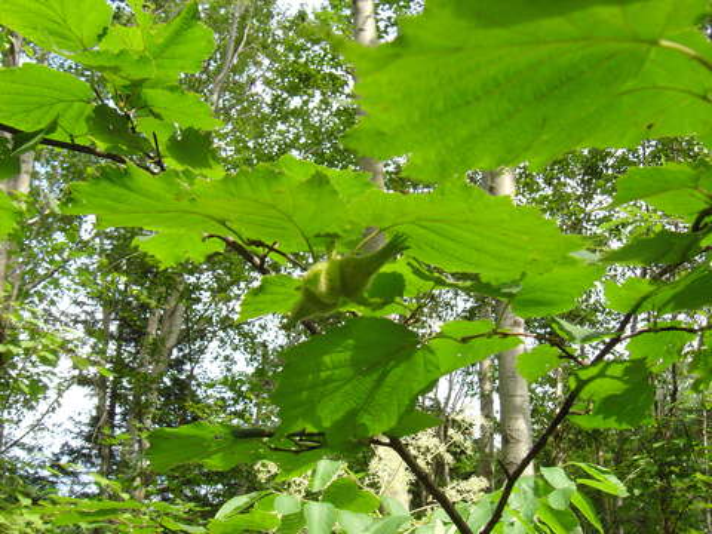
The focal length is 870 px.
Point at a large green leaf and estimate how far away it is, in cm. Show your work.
Position in the image: (226, 202)
Edges: (71, 202), (344, 205)
Size in the image = √((344 - 71)² + (205 - 202)²) = 273 px
Physical size ≈ 11.1 cm
Depth = focal length × physical size / size in the image = 870 × 11.1 / 273 = 35.4 cm
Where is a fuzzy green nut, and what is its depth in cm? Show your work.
Position in the image: (341, 281)
Edges: (289, 316), (405, 239)
Size in the image = √((405 - 289)² + (316 - 239)²) = 139 px
Physical size ≈ 5.0 cm
Depth = focal length × physical size / size in the image = 870 × 5.0 / 139 = 31.3 cm
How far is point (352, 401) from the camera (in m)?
0.375
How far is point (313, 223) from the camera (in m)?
0.354
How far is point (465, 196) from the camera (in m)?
0.329
